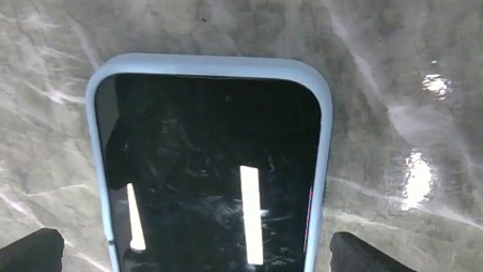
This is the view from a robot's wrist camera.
How much lateral travel brings the tool tip in line with the phone case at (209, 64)? Reply in plain English. 0.5 cm to the right or so.
